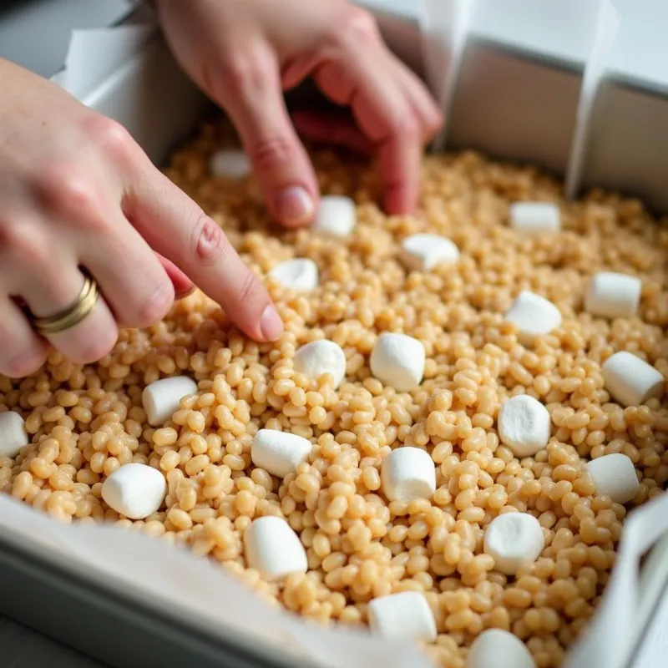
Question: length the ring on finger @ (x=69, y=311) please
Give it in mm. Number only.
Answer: 20

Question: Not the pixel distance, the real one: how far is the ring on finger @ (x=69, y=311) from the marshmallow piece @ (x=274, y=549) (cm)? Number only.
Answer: 8.5

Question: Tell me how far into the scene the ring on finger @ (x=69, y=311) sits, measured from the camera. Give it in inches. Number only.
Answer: 14.6

